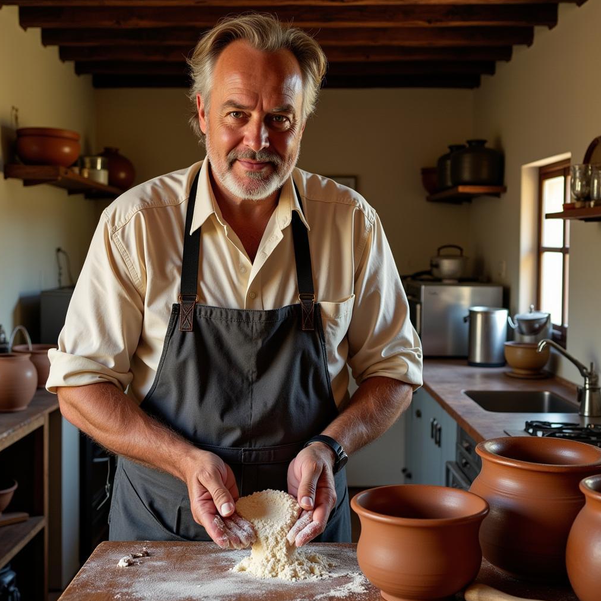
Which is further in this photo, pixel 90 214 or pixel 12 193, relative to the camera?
pixel 90 214

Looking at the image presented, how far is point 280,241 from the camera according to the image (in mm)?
1697

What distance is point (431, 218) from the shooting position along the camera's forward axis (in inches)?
222

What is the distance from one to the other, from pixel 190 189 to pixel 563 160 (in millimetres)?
2730

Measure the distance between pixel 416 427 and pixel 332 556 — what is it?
3207 millimetres

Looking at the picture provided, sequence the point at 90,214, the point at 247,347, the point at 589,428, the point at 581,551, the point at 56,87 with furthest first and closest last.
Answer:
the point at 90,214
the point at 56,87
the point at 589,428
the point at 247,347
the point at 581,551

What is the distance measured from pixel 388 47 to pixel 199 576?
4091 mm

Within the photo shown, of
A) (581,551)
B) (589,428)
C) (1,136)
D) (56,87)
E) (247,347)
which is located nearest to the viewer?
(581,551)

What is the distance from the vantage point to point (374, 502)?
117cm

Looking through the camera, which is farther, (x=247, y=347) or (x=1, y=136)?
(x=1, y=136)

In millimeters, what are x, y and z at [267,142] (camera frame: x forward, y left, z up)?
(1609, 69, 327)

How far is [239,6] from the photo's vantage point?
3.61 m

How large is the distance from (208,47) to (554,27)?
2698mm

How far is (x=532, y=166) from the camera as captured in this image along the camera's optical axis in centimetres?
429

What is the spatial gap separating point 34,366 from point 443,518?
7.33 feet

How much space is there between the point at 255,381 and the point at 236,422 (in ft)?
0.30

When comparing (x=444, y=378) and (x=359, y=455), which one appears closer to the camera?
(x=444, y=378)

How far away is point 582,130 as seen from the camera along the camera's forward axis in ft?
11.3

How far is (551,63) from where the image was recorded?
3.86m

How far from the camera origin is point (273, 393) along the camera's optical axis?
1.59 m

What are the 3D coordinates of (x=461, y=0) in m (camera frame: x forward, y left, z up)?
(3.53, -0.73, 1.37)

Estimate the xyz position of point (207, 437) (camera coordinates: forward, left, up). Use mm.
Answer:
(1579, 189, -280)

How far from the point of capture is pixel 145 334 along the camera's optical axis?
1633 millimetres
